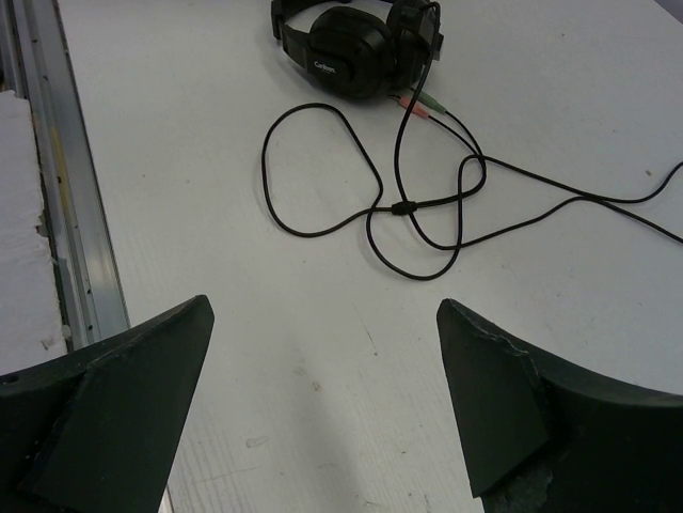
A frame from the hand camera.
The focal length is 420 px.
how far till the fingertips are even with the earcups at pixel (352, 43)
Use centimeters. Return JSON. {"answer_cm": 29.8}
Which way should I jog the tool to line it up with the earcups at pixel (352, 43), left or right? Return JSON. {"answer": "right"}
